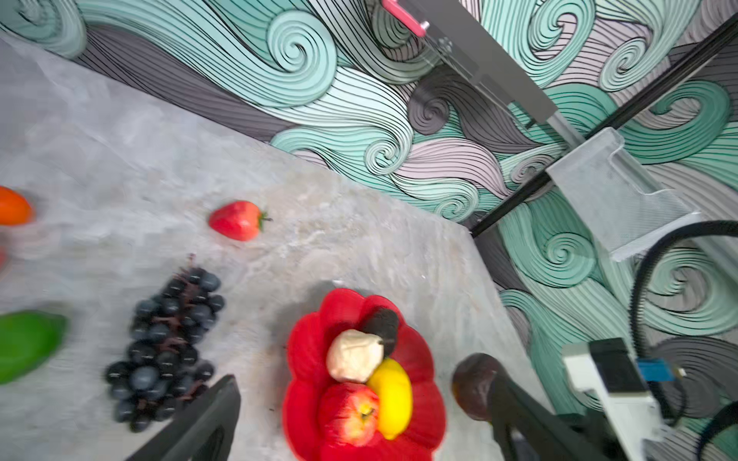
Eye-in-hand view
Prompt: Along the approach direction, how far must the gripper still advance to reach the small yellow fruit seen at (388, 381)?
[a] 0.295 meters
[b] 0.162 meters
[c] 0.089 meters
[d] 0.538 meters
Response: b

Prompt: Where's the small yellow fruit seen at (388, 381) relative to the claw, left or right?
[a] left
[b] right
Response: b

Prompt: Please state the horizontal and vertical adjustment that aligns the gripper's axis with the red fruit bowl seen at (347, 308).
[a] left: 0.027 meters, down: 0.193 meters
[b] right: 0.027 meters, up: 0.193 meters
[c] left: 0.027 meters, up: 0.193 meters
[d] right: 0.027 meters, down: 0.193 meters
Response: a

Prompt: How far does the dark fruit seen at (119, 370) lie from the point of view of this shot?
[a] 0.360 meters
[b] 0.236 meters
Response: b

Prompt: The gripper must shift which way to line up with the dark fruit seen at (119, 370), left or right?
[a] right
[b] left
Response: b

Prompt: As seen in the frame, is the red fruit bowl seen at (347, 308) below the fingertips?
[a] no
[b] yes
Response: a

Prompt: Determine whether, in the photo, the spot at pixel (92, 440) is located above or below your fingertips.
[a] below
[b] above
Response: a

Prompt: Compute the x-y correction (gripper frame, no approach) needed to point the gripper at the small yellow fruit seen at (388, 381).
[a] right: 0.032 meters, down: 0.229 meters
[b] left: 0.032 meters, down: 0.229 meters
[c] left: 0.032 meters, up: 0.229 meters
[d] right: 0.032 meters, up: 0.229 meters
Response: a

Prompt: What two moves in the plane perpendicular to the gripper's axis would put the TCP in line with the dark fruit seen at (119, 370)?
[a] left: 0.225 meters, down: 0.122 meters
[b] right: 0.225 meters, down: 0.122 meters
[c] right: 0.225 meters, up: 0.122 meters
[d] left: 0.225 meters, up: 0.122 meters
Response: a

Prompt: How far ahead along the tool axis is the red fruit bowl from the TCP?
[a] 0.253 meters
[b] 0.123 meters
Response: a

